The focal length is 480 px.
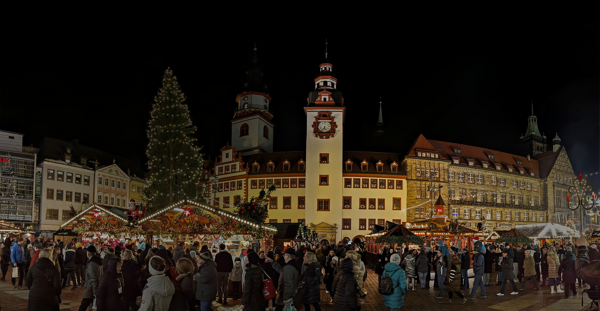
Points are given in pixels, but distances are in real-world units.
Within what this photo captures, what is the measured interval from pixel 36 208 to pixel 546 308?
50.4 metres

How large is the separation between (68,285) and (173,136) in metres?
18.0

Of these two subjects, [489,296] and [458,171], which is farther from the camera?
[458,171]

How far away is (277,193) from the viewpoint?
55.2 metres

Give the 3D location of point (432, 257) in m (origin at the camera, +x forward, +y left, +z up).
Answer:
(19.34, -5.36, -4.12)

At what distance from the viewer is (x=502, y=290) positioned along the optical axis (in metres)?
15.5

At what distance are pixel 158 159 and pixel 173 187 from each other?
2269mm

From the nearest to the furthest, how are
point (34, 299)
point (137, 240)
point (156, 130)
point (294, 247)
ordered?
point (34, 299), point (137, 240), point (294, 247), point (156, 130)

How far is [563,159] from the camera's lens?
243 ft

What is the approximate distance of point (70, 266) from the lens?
14375 mm

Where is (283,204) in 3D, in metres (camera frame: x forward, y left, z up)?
(54.72, 1.93, -5.65)

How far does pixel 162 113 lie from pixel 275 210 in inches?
958

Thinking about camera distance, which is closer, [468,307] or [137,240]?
[468,307]

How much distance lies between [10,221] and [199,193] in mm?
24371

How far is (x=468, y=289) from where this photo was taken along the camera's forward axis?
55.6 ft

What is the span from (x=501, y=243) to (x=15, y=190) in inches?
1775

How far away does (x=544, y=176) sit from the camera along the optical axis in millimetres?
70562

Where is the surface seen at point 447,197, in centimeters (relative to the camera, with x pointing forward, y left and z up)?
(5747, -1774, -500)

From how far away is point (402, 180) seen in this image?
55344mm

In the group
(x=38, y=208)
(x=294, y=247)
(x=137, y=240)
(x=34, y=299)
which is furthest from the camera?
(x=38, y=208)

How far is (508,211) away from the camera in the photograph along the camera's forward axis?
6412 cm

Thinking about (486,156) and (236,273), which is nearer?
(236,273)

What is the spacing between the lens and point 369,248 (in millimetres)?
37438
